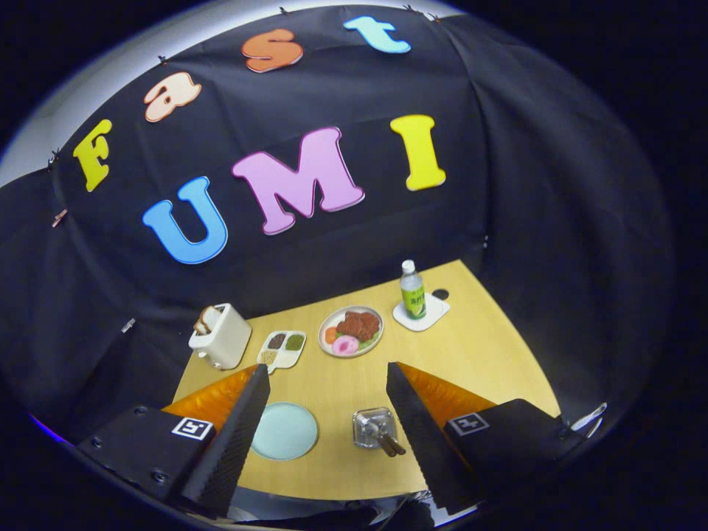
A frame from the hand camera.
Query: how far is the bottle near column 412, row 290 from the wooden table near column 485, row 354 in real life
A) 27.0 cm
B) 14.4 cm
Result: A)
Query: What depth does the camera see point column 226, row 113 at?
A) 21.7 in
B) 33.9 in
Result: A)
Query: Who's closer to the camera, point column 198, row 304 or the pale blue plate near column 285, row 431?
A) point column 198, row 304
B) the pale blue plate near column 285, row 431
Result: B)
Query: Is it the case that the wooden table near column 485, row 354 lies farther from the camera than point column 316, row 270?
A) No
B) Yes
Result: A)
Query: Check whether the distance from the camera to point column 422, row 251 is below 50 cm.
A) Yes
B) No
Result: B)
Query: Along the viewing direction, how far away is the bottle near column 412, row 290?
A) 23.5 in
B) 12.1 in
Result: A)
